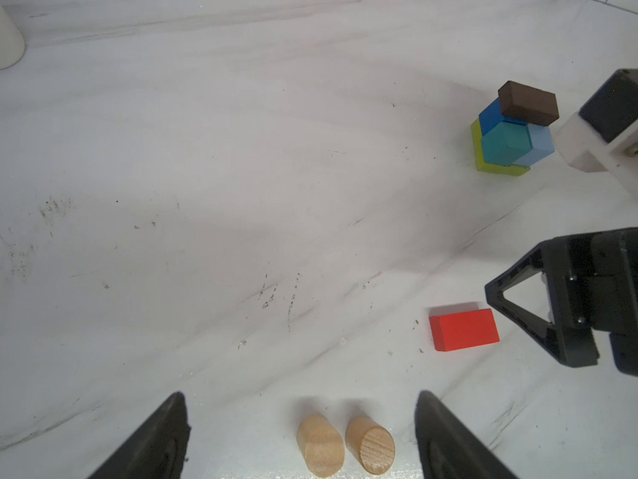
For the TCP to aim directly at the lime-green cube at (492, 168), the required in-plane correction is 22.5 cm right and 1.4 cm up.
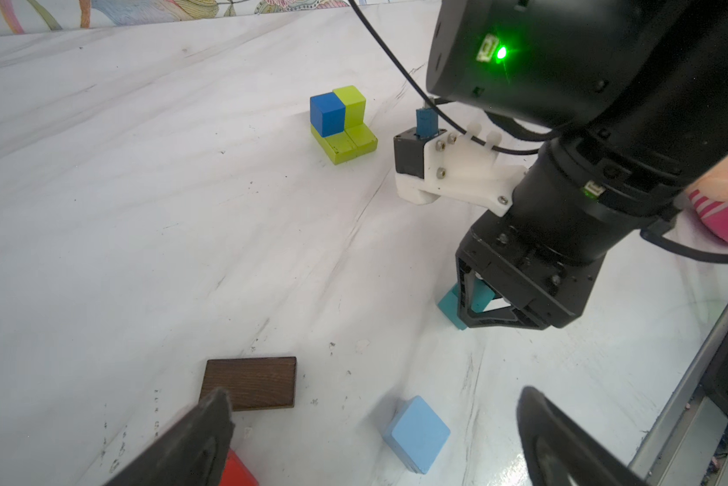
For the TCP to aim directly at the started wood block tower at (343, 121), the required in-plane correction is 3.3 cm left and 4.8 cm up.
